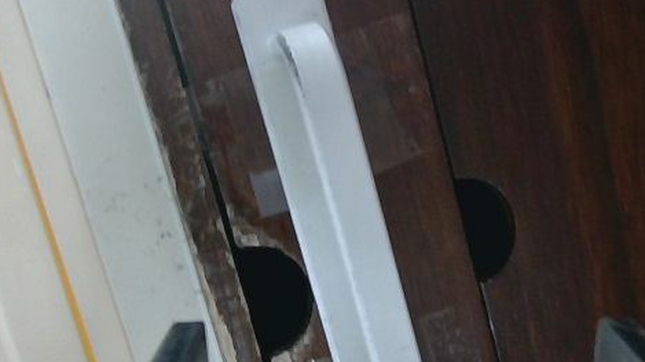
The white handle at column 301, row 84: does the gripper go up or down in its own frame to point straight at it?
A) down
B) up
B

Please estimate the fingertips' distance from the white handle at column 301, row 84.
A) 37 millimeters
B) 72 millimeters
B

